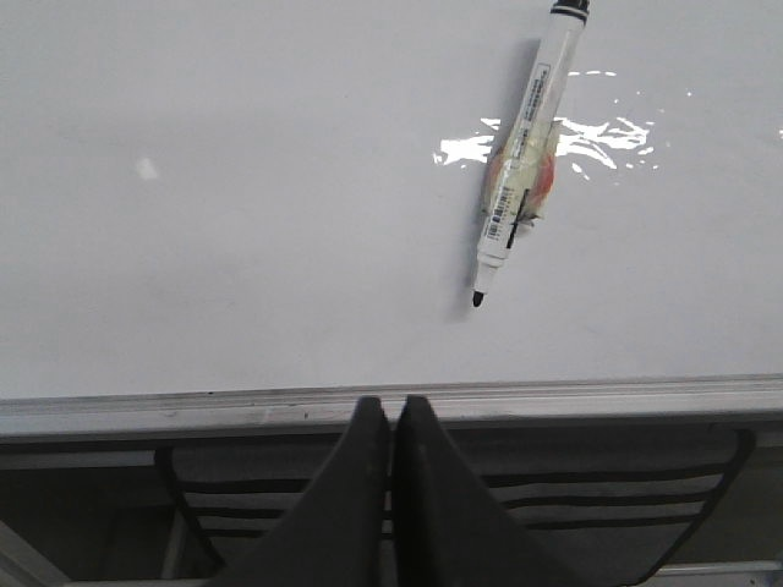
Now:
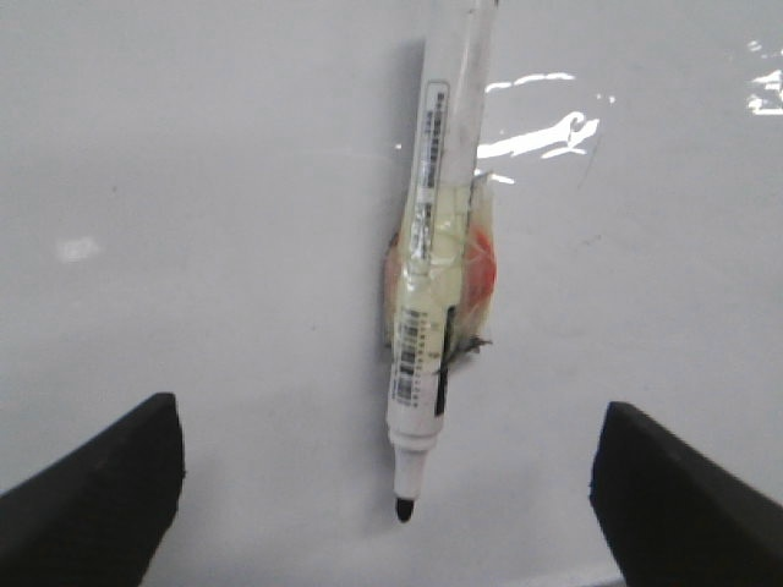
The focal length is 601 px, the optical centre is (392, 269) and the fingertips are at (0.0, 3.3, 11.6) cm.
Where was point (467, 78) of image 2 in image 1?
[561, 65]
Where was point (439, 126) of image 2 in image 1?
[541, 88]
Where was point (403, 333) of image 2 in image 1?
[497, 199]
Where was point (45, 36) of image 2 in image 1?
out of view
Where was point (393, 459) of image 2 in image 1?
[475, 272]
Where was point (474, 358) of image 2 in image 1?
[529, 230]
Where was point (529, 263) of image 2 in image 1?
[572, 181]
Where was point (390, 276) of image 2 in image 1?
[493, 170]
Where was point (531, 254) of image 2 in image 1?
[574, 176]
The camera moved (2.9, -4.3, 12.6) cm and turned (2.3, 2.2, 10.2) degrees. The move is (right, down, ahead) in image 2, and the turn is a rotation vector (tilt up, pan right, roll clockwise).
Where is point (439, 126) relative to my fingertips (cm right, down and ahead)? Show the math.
Match in image 1: (541, 88)
Lens distortion: small
Corrected for the turn = (541, 88) rotated by (-2.3, -2.2, -10.2) degrees = (484, 94)
Disparity in x = 484 − 439 = 45 px
Pixels from centre = 484 − 392 = 92 px
Depth = (focal length × move right − pixels from centre × move ahead) / disparity = (601 × 2.9 − 92 × 12.6) / 45 = (1742.9 − 1159.2) / 45 = 583.7 / 45 = 13.0 cm
Right of the camera = (x − centre x) × depth / focal length = (439 − 392) × 13.0 / 601 = 1.0 cm
Down from the camera = (y − centre y) × depth / focal length = (126 − 269) × 13.0 / 601 = -3.1 cm
Offset = (right, down, depth) − fingertips = (1.0, -3.1, 13.0) − (0.0, 3.3, 11.6) = (1.0, -6.4, 1.4) cm
Between the fingers? no
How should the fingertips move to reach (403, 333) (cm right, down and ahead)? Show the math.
Match in image 1: (497, 199)
Lens distortion: small
Corrected for the turn = (497, 199) rotated by (-2.3, -2.2, -10.2) degrees = (461, 208)
Disparity in y = 208 − 333 = -125 px
Pixels from centre = 208 − 269 = -61 px
Depth = (focal length × move down − pixels from centre × move ahead) / disparity = (601 × (-4.3) − (-61) × 12.6) / (-125) = (-2584.3 − (-768.6)) / (-125) = -1815.7 / (-125) = 14.5 cm
Right of the camera = (x − centre x) × depth / focal length = (403 − 392) × 14.5 / 601 = 0.3 cm
Down from the camera = (y − centre y) × depth / focal length = (333 − 269) × 14.5 / 601 = 1.5 cm
Offset = (right, down, depth) − fingertips = (0.3, 1.5, 14.5) − (0.0, 3.3, 11.6) = (0.3, -1.8, 2.9) cm
Between the fingers? no
